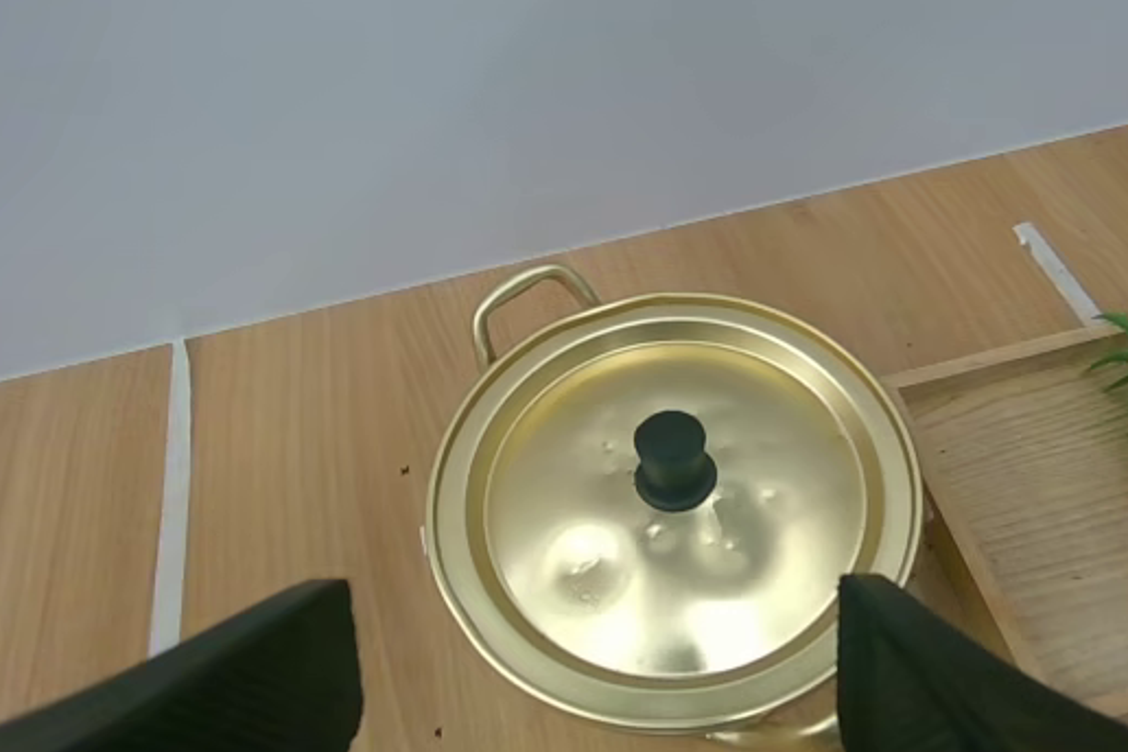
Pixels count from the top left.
Any idea how wide the lid is?
Answer: ~16.8 cm
How do the lid and the wooden tray compare, which is closer to the camera?
Answer: the lid
